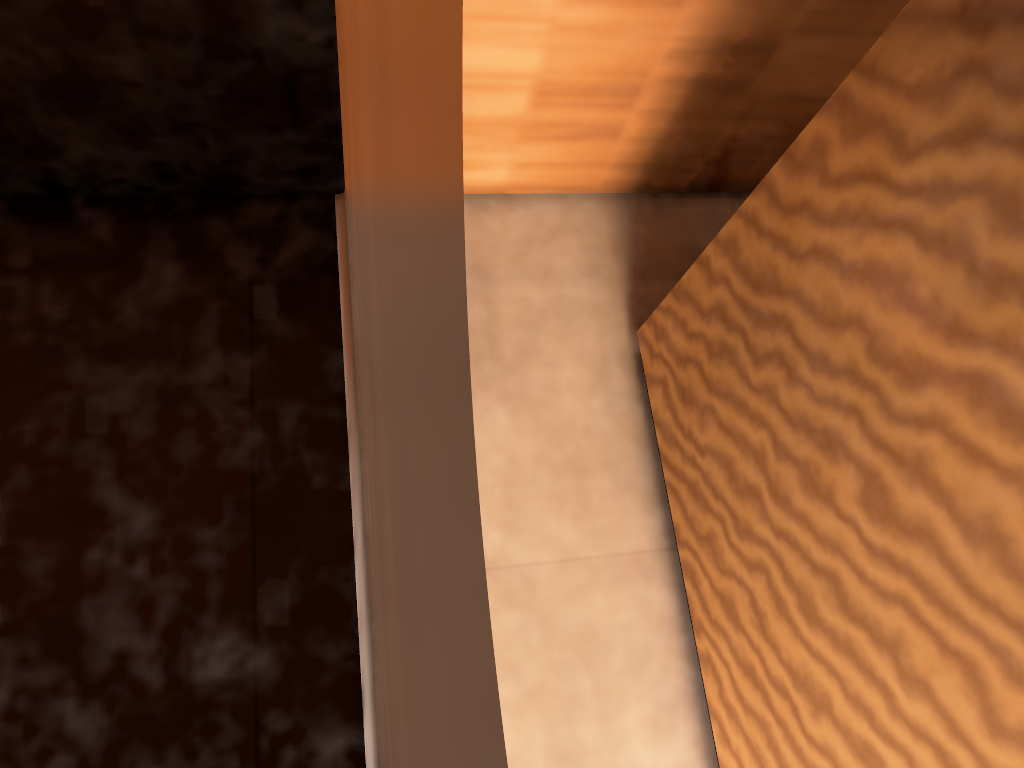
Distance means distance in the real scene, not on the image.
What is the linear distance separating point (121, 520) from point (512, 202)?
660mm

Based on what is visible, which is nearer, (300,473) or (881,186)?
(881,186)

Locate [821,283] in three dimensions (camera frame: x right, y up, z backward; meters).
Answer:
(0.250, 0.081, -0.606)

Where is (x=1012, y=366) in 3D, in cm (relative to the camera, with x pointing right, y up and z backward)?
(29.0, 1.0, -43.5)

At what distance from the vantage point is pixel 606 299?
42.15 inches

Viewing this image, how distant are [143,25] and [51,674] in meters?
0.677

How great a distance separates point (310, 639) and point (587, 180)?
0.720 meters

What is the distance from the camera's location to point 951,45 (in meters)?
0.464

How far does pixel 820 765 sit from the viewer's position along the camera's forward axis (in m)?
0.646

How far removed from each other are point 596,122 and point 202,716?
0.842 metres

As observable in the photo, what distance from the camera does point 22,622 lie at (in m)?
0.809

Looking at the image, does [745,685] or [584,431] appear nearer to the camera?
[745,685]

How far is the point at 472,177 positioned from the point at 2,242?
607 mm

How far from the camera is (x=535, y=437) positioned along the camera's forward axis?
38.66 inches

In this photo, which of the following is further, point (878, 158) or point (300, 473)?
point (300, 473)

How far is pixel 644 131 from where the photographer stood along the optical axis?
39.45 inches

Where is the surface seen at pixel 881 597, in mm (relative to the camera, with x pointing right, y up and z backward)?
(274, -158, -557)

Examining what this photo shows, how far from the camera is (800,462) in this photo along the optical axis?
0.649 meters

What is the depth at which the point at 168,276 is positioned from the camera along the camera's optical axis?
96.8cm

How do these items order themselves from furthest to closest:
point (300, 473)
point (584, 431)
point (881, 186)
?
point (584, 431) > point (300, 473) > point (881, 186)

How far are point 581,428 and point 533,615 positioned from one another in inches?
9.76

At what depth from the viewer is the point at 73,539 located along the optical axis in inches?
33.27

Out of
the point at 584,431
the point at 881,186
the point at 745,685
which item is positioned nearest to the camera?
the point at 881,186
